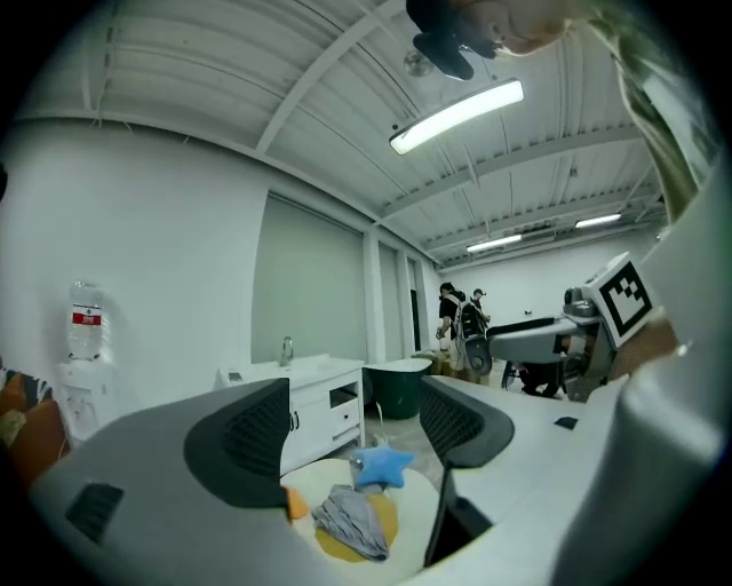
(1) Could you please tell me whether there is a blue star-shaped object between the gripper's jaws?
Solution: Yes, there is a blue star-shaped object between the jaws.
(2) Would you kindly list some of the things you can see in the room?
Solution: I can see a white cabinet with a faucet, a dark green tub, a water dispenser, a grey cloth, ceiling lights and several people.
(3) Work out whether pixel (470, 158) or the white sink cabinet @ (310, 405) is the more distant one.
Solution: pixel (470, 158)
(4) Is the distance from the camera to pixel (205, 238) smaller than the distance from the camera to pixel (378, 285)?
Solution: yes
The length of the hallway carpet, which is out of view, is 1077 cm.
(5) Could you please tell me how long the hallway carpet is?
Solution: 1077 cm
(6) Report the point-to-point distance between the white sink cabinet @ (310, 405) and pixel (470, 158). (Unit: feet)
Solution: 8.5
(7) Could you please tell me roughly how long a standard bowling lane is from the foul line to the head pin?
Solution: A standard bowling lane is about 18.3 metres (60 feet) from the foul line to the head pin.
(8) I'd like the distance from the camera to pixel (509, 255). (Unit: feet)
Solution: 11.9
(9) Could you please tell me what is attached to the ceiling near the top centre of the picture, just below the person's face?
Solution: A long light fixture
